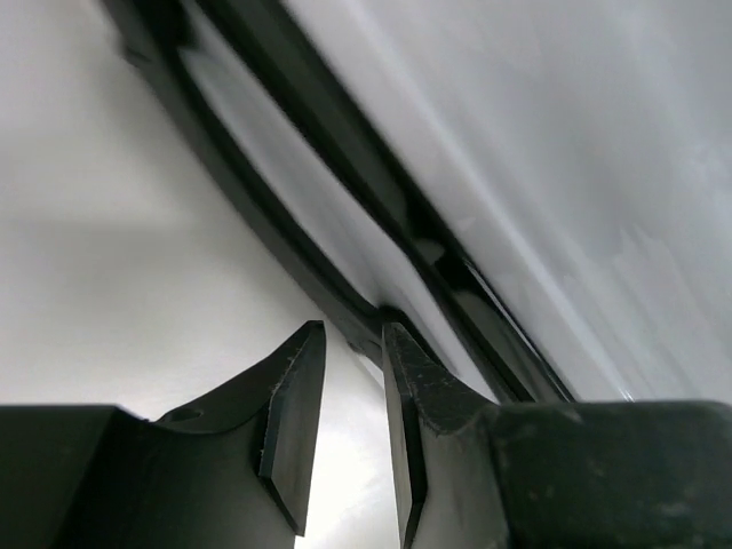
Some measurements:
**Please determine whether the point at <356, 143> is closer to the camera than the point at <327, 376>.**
yes

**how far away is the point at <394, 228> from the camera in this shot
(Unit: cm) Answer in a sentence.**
It's 17 centimetres away.

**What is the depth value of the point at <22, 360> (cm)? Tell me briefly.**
Around 17 centimetres.

